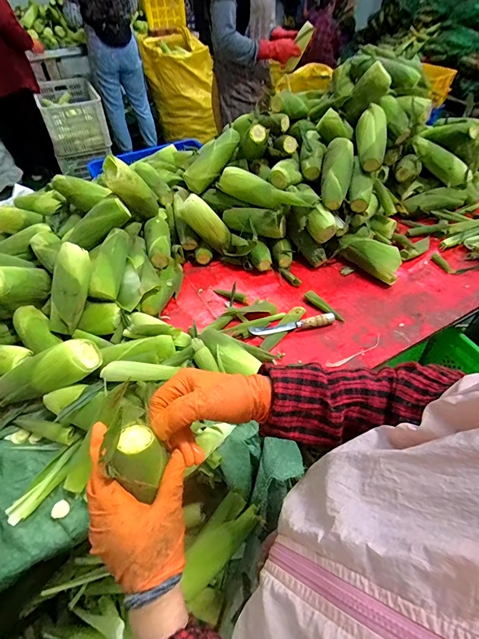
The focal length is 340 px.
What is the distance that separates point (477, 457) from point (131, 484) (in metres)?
0.280

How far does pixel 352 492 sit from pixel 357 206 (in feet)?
2.591

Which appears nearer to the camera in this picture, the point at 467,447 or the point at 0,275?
the point at 467,447

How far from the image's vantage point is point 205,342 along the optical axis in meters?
0.707

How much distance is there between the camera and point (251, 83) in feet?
5.599

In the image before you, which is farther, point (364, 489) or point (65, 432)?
point (65, 432)

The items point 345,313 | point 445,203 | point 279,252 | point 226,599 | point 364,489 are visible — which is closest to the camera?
point 364,489

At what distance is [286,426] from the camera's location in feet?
1.205

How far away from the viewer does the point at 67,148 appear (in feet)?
7.953

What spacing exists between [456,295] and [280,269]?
0.441 metres

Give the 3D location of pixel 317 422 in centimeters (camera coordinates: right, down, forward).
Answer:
(8.5, 11.1, 37.0)

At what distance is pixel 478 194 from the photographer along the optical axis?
45.92 inches

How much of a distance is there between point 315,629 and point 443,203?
115.9 centimetres

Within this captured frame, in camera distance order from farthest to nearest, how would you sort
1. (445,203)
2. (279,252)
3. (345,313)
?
(445,203), (279,252), (345,313)

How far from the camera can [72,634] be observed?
0.621m

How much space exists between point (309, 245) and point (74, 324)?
61.8 cm

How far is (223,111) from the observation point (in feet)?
6.050

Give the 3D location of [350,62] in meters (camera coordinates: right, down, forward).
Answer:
(0.339, -0.782, 1.039)

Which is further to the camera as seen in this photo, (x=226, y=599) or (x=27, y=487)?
(x=226, y=599)

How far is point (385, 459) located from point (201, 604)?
541 mm

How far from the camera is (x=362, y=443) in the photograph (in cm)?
33.2

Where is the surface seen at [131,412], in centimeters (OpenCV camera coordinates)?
(-19.3, 16.6, 60.8)

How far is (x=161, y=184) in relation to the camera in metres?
0.980
